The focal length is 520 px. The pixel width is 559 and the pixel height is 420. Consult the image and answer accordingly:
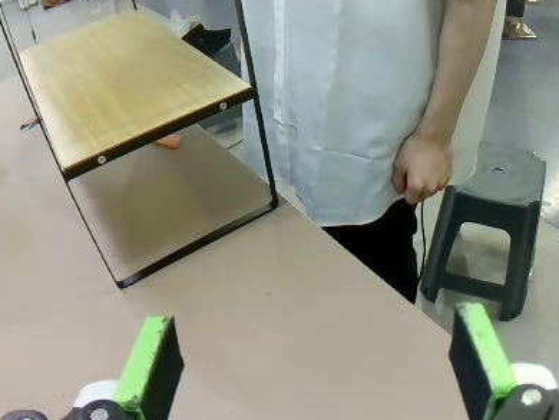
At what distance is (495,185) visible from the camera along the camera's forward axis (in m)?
1.28

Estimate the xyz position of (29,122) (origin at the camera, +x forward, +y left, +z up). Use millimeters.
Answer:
(867, 462, 155)

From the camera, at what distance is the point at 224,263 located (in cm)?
55.4

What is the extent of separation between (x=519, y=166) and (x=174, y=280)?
3.643 ft

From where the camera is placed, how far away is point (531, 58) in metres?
2.59

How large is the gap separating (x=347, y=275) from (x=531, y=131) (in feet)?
6.36

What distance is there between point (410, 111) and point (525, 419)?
0.64m

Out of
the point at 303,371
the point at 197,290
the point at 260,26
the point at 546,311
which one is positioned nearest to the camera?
the point at 303,371

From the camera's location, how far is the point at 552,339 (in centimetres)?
132.4

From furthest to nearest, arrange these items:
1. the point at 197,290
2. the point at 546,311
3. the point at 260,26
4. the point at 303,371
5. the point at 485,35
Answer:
1. the point at 546,311
2. the point at 260,26
3. the point at 485,35
4. the point at 197,290
5. the point at 303,371

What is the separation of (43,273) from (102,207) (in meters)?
0.12

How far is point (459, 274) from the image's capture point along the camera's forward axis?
157.3 cm

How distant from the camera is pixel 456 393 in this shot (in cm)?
40.2

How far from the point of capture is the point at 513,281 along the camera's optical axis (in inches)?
53.11

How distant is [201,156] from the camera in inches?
27.97

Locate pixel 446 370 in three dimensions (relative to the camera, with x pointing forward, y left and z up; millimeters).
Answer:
(420, -144, -141)

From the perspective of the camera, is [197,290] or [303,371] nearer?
[303,371]

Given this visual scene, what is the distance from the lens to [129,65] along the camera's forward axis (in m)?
0.59

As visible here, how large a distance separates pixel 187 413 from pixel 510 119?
7.123 feet

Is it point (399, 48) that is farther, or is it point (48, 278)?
point (399, 48)

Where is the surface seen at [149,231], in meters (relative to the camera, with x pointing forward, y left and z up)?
(0.609, 0.156, -0.027)

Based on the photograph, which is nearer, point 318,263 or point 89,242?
point 318,263

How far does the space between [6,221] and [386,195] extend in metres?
0.56
